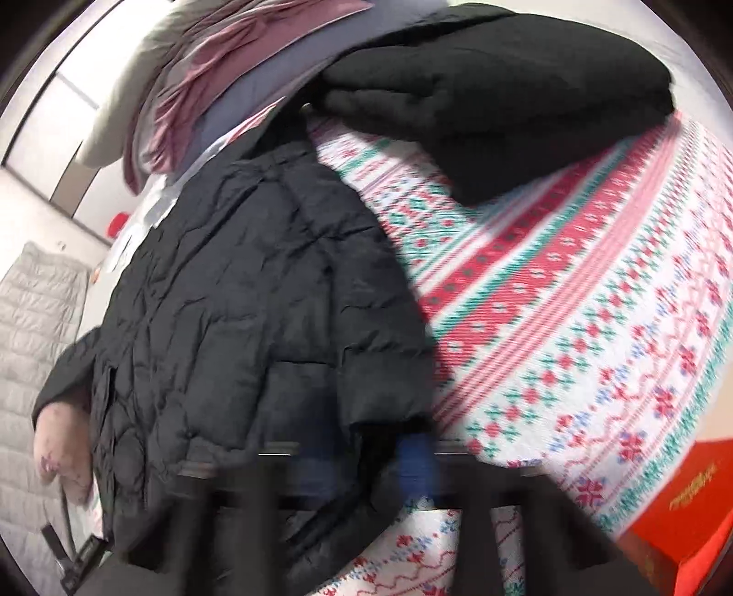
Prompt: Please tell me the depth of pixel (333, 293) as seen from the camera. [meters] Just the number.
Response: 0.151

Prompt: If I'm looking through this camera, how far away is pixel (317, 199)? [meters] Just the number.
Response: 0.194

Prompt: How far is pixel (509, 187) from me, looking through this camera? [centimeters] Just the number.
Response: 14.5

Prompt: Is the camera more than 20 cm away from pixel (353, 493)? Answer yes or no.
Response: No

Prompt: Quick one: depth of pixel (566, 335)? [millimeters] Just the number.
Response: 104

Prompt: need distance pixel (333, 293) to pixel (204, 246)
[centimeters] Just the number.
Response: 16.0

